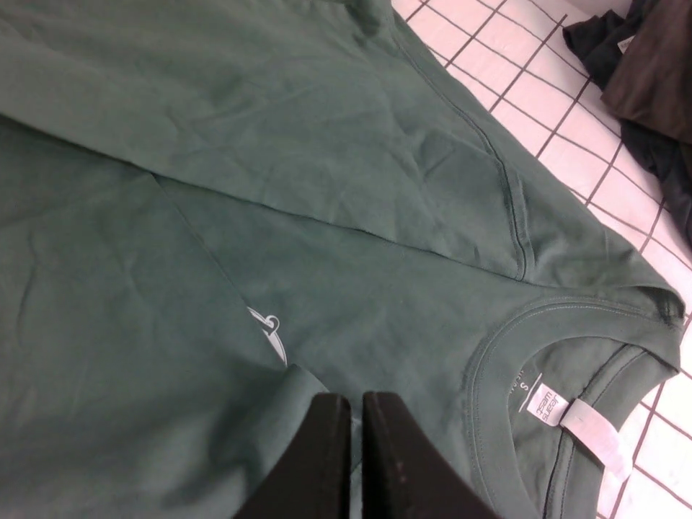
**Find the distance between the spot at column 615, row 499 and the camera.**
roughly 366mm

**Distance of the spot at column 408, row 223 from the lens?**
roughly 423mm

**The spot at column 429, row 213 to the spot at column 408, row 223, how far?**
roughly 19mm

**Estimate the true distance between the spot at column 667, row 391 and the spot at column 583, row 194.**
roughly 149mm

**Which is closer to the camera if you compare the spot at column 247, row 398 and the spot at column 667, row 391?**
the spot at column 247, row 398

**I want to know how far the spot at column 392, row 443 is from the camera.**
roughly 94mm

**Tell me the distance from the viewpoint to the spot at column 429, row 213.**
roughly 432mm

**Say how far the spot at column 615, row 499 is from the spot at column 392, row 443.**
roughly 326mm

